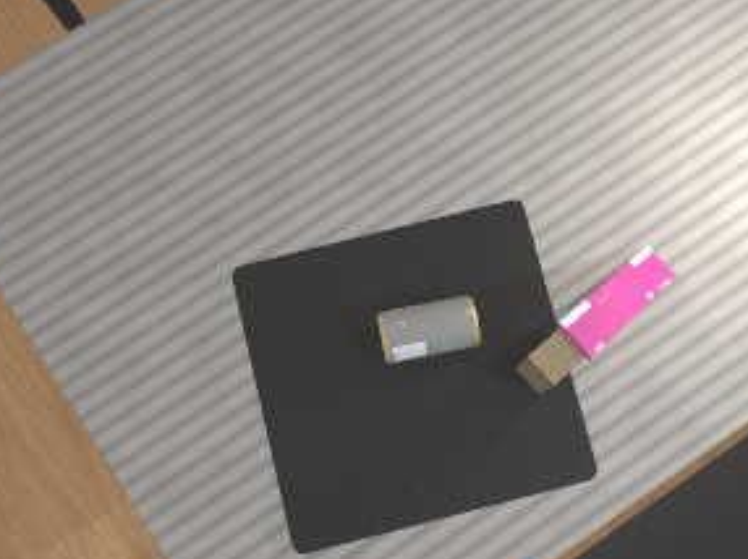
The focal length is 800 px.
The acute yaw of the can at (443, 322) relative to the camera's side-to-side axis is 11 degrees.
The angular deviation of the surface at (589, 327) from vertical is 56 degrees.
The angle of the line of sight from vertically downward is 14 degrees.
